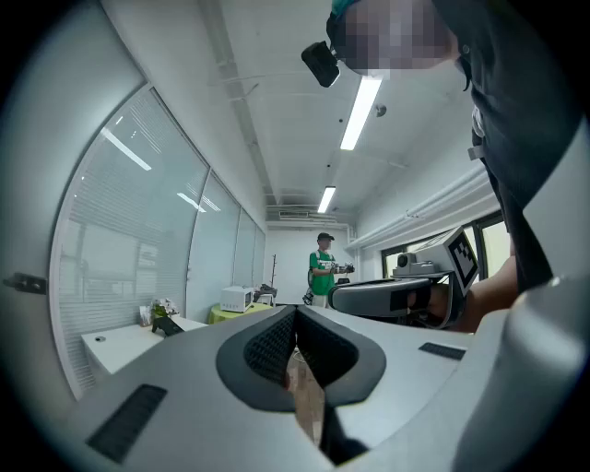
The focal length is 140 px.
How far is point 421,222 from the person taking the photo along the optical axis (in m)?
1.91

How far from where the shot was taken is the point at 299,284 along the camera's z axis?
3895 mm

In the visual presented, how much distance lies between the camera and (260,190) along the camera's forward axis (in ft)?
11.21

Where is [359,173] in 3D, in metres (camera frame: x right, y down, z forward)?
(1.386, -1.373, 2.657)

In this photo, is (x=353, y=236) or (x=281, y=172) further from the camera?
(x=353, y=236)

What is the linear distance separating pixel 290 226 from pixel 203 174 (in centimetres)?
302.3

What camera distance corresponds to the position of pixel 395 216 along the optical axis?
2.41 meters

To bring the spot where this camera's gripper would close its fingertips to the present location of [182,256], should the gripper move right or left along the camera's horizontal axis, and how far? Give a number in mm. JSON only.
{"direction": "left", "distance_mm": 1058}

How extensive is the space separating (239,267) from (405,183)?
3.43m

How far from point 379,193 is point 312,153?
1.84m

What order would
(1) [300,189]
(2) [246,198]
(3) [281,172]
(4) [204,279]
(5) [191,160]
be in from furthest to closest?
1. (1) [300,189]
2. (3) [281,172]
3. (2) [246,198]
4. (4) [204,279]
5. (5) [191,160]

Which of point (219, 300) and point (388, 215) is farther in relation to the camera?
point (388, 215)

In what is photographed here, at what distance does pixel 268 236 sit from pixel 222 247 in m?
2.47

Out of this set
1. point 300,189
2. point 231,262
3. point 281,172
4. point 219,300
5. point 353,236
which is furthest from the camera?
point 353,236

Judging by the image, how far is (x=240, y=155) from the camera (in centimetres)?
212.3

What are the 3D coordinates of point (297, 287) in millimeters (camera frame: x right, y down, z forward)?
(72, 1410, 3872)

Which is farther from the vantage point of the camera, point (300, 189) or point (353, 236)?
point (353, 236)

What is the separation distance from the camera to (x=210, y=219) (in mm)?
1540

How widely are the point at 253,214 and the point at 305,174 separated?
147.5 cm

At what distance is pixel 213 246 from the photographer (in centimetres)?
160.3

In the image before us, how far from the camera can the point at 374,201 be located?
316.4 centimetres

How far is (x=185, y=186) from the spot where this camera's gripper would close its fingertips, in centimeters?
152.9

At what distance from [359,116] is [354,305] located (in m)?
1.87

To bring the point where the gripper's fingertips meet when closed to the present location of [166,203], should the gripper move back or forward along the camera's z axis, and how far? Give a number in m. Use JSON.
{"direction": "forward", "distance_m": 0.776}

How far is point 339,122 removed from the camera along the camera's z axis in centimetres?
174.7

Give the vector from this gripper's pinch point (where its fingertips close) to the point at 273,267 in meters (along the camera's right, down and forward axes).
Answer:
(-0.628, 0.806, 3.841)

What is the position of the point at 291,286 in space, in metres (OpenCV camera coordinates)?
(-0.087, 1.383, 3.874)
